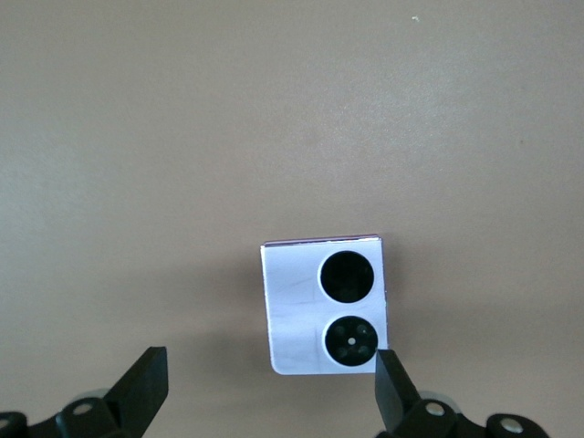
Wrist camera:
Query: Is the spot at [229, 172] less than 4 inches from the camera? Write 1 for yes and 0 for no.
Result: 0
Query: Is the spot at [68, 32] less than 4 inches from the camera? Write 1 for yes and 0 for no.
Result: 0
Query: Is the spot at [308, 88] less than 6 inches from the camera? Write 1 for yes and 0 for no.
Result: 0
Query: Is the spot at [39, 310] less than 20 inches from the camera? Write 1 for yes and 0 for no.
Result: 1
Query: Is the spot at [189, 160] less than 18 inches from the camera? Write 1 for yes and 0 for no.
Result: 1
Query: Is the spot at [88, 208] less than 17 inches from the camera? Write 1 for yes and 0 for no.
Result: 1
